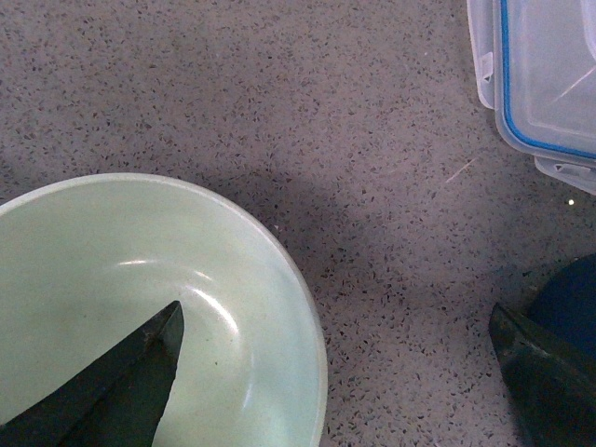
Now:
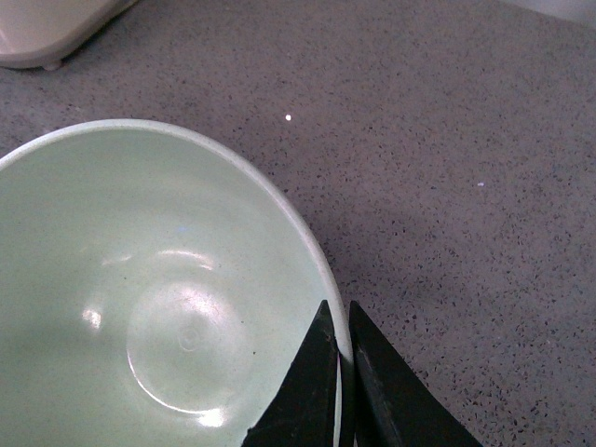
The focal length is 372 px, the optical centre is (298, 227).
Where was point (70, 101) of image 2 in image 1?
out of view
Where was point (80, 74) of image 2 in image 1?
out of view
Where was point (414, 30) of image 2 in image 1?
out of view
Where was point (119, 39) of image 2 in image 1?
out of view
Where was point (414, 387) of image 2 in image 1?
on the gripper
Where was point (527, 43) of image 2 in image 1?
out of view
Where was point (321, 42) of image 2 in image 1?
out of view
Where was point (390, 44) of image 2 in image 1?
out of view
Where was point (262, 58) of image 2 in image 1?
out of view
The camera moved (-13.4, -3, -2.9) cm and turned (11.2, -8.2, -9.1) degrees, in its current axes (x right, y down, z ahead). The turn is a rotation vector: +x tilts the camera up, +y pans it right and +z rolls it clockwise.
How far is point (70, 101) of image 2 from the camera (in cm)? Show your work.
Match in image 1: out of view, so can't triangulate
Depth ≈ 27.0 cm
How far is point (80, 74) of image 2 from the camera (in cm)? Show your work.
Match in image 1: out of view, so can't triangulate
Depth ≈ 28.2 cm
